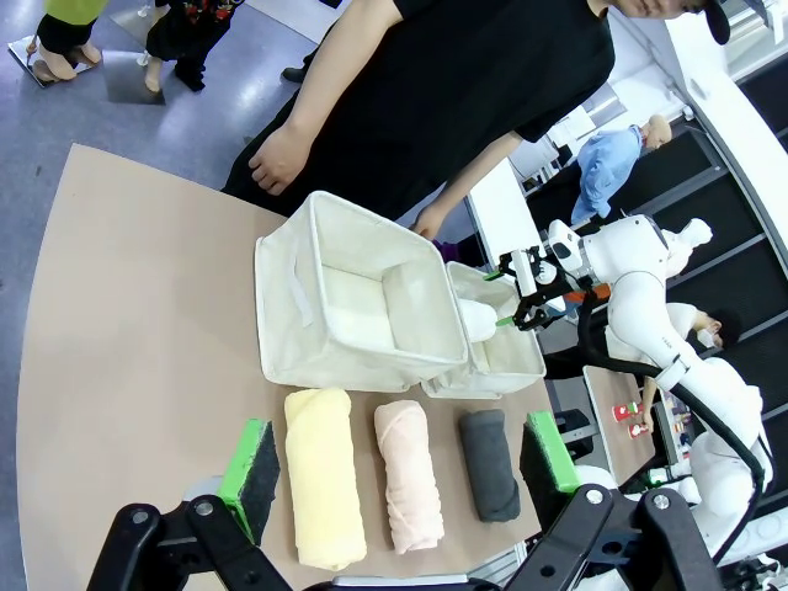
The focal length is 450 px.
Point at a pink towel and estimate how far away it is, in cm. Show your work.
Location: (400, 421)
Edges: (386, 479), (433, 472)
Size in pixels = sqrt((433 - 386)^2 + (479 - 472)^2) = 48 px
Actual size: about 6.5 cm
Depth = focal length * actual size / size in pixels = 450 * 6.5 / 48 = 60.9 cm
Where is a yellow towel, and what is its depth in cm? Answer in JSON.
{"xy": [318, 446], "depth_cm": 48.9}
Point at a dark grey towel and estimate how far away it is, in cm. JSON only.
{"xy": [488, 461], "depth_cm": 72.8}
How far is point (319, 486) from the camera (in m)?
0.465
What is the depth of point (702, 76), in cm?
357.8
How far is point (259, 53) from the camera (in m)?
2.327
